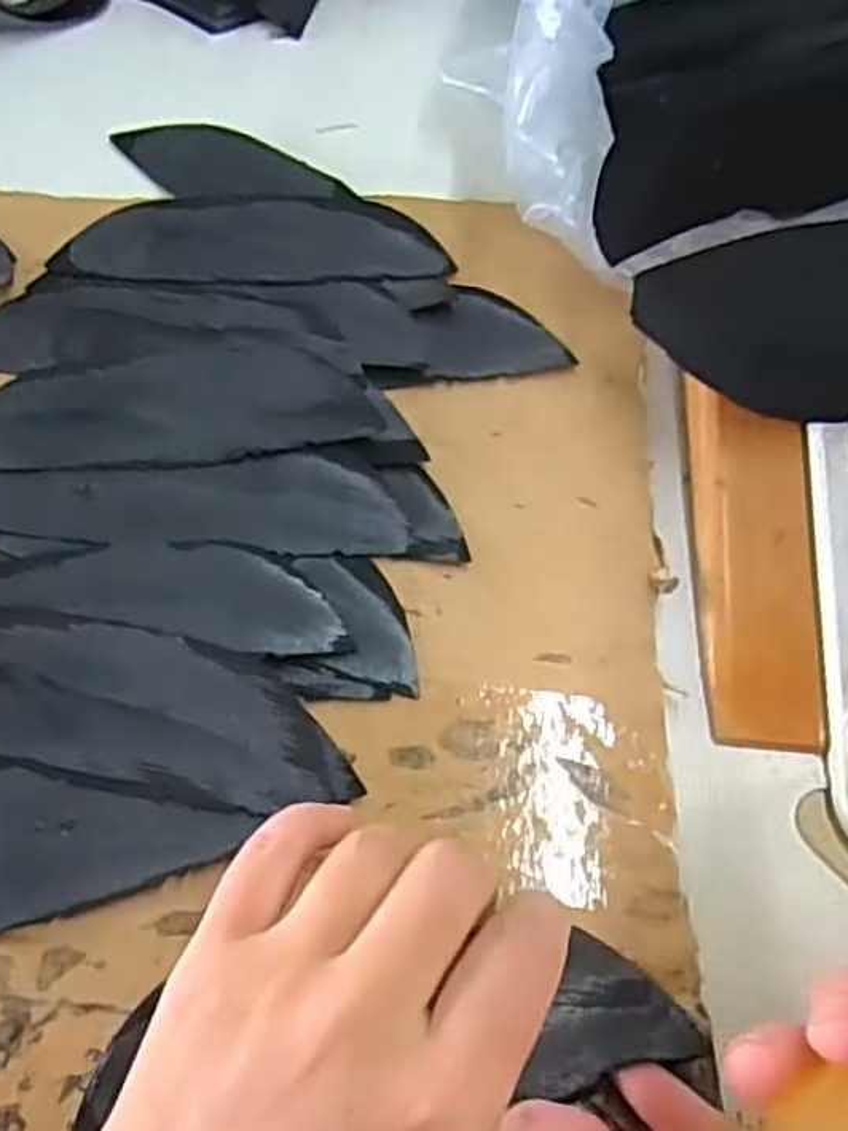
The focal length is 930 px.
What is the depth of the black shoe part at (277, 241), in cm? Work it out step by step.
Edge pixels: (53, 257), (449, 257)
True size ≈ 15.7 cm
Size in the image = 449 − 53 = 396 px
Distance = focal length × true size / size in the image = 930 × 15.7 / 396 = 36.9 cm
